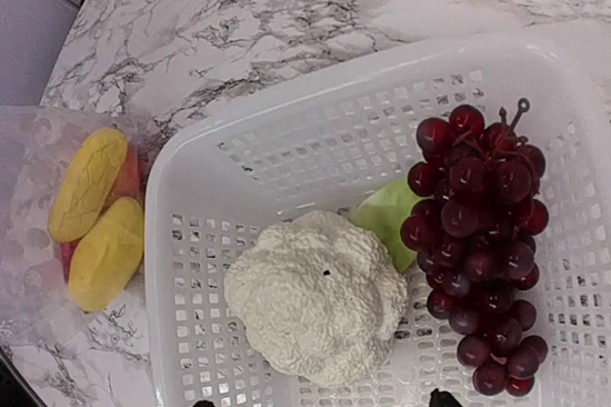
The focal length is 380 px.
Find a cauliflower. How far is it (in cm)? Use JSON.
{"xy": [317, 294], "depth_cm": 20.6}
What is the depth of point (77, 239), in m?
0.320
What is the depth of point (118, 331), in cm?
37.8
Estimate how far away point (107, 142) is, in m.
0.315
